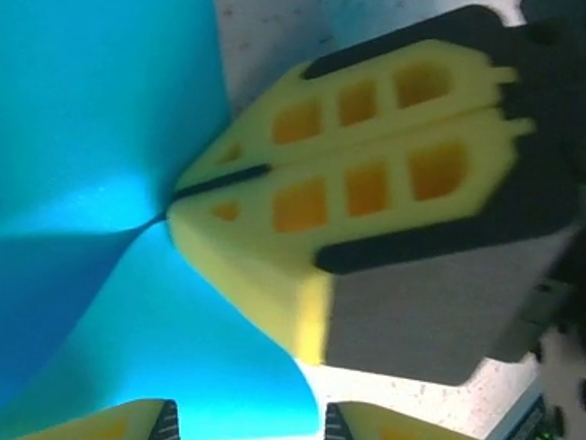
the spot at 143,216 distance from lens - 12 centimeters
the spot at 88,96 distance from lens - 10 centimeters
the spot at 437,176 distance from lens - 10 centimeters
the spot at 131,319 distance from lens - 12 centimeters
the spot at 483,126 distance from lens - 10 centimeters
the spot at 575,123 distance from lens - 9 centimeters
